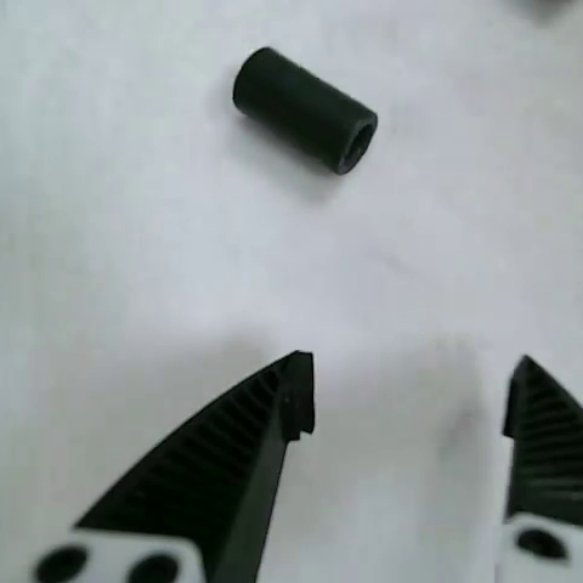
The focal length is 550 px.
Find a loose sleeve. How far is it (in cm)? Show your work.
Position in the image: (306, 109)
Edges: (241, 69), (365, 149)
Size in pixels = √((365 − 241)² + (149 − 69)²) = 148 px
Real size ≈ 3.7 cm
Depth = focal length × real size ÷ size in pixels = 550 × 3.7 ÷ 148 = 13.8 cm
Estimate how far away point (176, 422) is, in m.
0.15
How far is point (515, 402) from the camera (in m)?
0.11
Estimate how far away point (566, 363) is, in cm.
13.2
